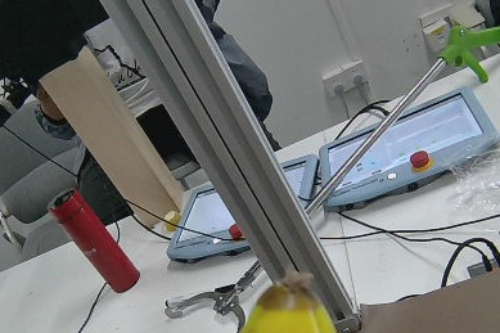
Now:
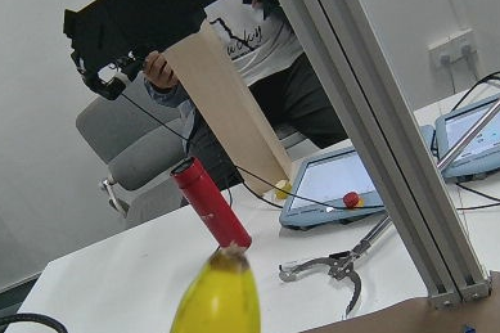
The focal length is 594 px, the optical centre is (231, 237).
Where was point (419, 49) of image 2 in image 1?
[314, 79]
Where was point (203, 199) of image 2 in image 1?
[85, 234]
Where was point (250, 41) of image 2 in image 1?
[139, 69]
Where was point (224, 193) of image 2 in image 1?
[110, 227]
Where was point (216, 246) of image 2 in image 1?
[102, 282]
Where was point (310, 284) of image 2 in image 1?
[196, 320]
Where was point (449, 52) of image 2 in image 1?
[342, 82]
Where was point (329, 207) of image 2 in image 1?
[216, 239]
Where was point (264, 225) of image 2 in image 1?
[152, 259]
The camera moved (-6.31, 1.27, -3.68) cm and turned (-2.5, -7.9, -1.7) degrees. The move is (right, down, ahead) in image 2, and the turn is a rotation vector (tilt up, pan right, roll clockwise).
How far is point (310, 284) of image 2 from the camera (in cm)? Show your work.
Match in image 1: (196, 320)
Lens distortion: small
Corrected for the turn = (196, 320) rotated by (2.5, 7.9, 1.7) degrees = (276, 294)
Shift in x = 276 - 310 = -34 px
Pixels from centre = 276 - 231 = 45 px
Depth = (focal length * move right - pixels from centre * move ahead) / shift = (594 * (-6.31) - 45 * (-3.68)) / (-34) = (-3748.14 - (-165.6)) / (-34) = -3582.54 / (-34) = 105.4 cm
